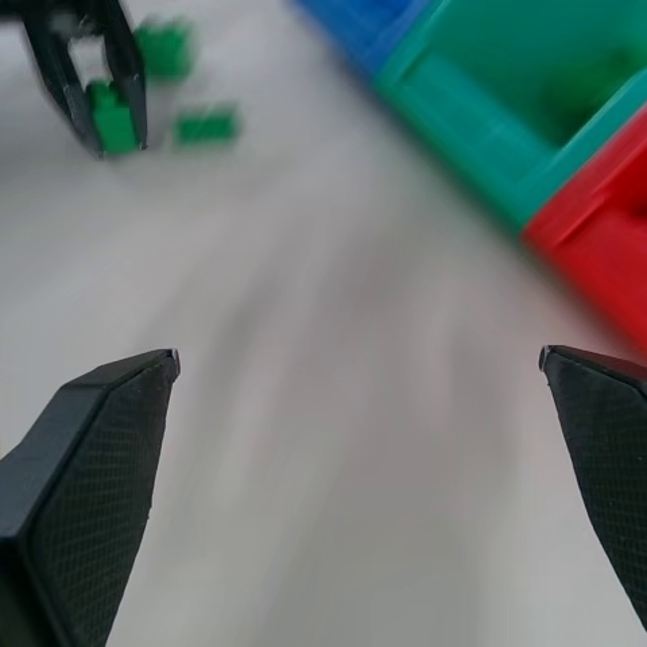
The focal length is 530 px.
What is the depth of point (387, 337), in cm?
19.9
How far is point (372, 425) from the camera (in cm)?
17.5
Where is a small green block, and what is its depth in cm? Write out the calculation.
Position in the image: (112, 120)
Endpoints: (95, 122), (128, 110)
Span in pixels = √((128 − 95)² + (122 − 110)²) = 35 px
Actual span ≈ 1.6 cm
Depth = focal length × actual span ÷ span in pixels = 530 × 1.6 ÷ 35 = 24.2 cm
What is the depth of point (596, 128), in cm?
18.8
